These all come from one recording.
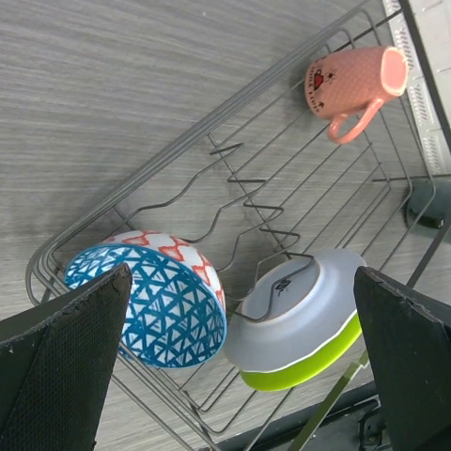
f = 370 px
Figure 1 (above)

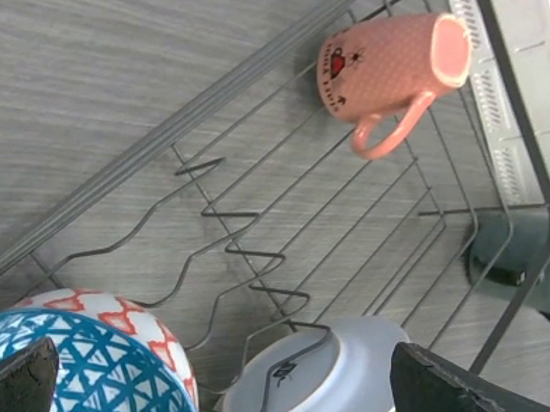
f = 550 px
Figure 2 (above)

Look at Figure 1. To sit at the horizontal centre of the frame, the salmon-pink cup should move left.
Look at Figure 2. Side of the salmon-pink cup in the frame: right.
